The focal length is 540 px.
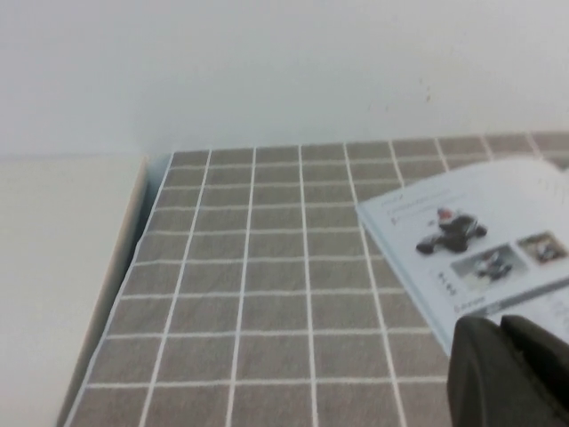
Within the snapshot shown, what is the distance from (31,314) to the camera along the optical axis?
399 millimetres

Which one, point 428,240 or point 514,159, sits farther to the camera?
point 514,159

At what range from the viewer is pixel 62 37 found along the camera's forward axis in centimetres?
54.1

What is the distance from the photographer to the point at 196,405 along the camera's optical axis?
1.068 ft

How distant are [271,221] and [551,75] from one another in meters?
0.356

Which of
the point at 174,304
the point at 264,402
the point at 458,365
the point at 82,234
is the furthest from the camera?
the point at 82,234

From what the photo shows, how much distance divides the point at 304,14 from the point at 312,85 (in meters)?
0.076

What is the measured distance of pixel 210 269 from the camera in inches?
17.30

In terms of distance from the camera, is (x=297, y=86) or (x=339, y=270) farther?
(x=297, y=86)

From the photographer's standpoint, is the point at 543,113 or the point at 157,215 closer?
the point at 157,215

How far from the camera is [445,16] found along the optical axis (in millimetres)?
548

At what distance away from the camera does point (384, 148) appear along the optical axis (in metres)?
0.618

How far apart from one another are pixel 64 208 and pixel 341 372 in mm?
327

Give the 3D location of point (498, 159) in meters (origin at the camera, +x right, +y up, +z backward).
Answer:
(0.233, 0.065, -0.582)

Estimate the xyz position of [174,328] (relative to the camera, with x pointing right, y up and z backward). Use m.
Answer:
(-0.076, -0.077, -0.381)

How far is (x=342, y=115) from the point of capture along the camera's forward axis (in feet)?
2.000

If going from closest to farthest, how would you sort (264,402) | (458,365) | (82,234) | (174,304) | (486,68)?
1. (458,365)
2. (264,402)
3. (174,304)
4. (82,234)
5. (486,68)

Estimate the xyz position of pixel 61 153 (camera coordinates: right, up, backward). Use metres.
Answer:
(-0.252, 0.077, -0.621)

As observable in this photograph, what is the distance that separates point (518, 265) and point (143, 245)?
0.306 metres

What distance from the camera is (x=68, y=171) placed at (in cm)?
59.4

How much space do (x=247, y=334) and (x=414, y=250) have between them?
0.161 meters

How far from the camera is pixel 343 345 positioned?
14.35 inches

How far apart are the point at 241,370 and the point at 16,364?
0.149 m
